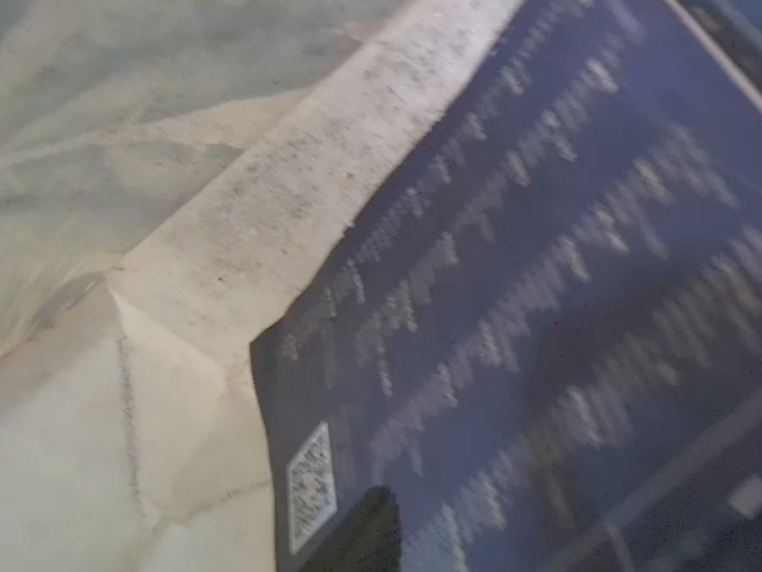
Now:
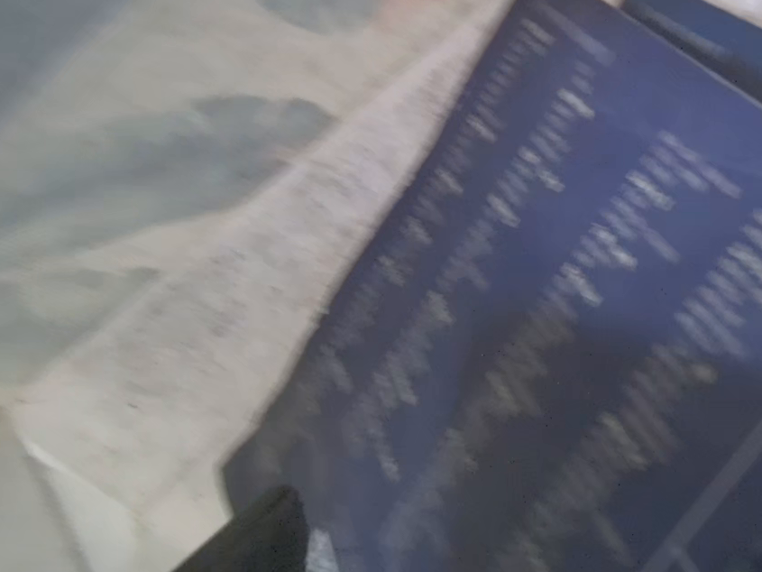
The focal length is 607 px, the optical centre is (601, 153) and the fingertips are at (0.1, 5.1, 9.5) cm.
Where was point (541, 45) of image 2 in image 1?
[579, 7]
